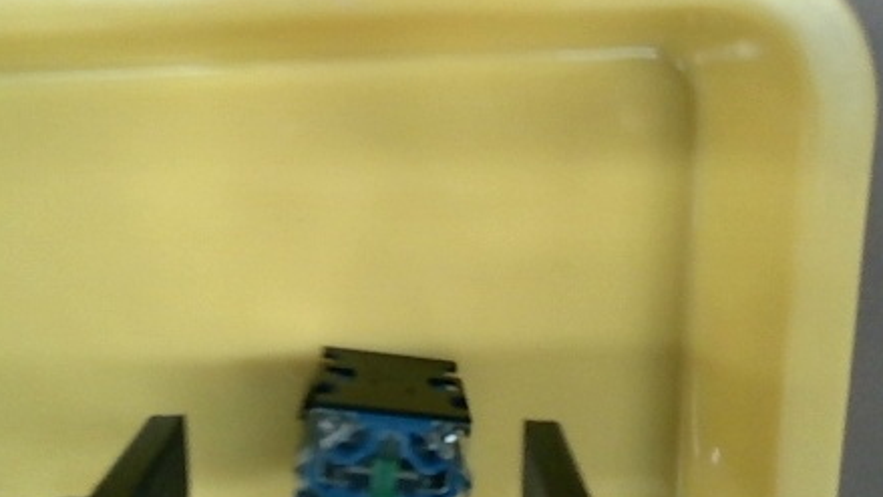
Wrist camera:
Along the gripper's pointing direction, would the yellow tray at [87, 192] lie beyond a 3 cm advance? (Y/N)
N.
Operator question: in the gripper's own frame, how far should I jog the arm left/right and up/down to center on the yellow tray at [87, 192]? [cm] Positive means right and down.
(-6.2, -5.3)
